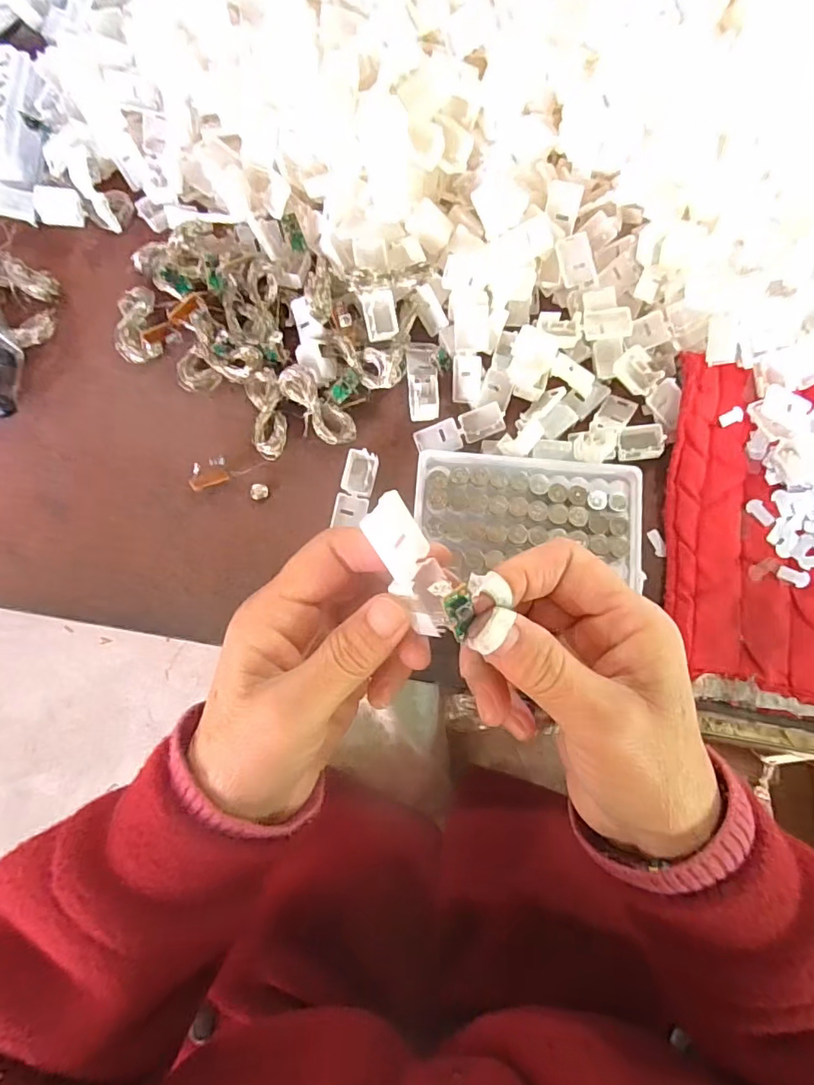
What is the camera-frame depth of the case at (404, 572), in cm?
20.1
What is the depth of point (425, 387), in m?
0.340
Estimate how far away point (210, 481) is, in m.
0.330
